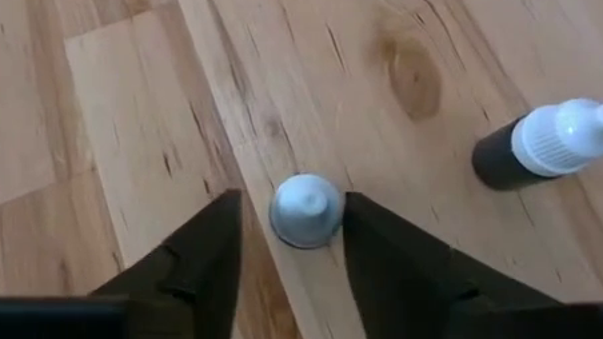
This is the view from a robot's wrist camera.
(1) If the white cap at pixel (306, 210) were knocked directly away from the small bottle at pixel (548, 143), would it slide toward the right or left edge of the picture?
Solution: Left
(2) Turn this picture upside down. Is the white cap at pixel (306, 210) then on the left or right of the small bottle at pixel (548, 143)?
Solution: Right
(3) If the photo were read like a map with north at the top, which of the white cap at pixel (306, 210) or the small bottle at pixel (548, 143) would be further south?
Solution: The white cap
